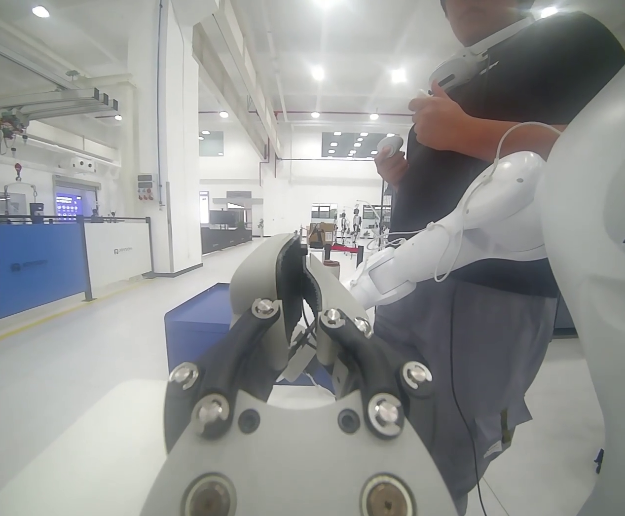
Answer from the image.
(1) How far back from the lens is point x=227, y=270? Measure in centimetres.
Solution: 498.5 cm
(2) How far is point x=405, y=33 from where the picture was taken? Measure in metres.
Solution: 5.357 m
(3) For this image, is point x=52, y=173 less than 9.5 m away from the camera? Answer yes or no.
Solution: yes
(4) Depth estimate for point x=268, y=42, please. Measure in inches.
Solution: 230.8 in
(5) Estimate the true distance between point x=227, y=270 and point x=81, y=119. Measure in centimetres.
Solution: 439.3 cm
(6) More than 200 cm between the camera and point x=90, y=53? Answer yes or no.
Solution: yes
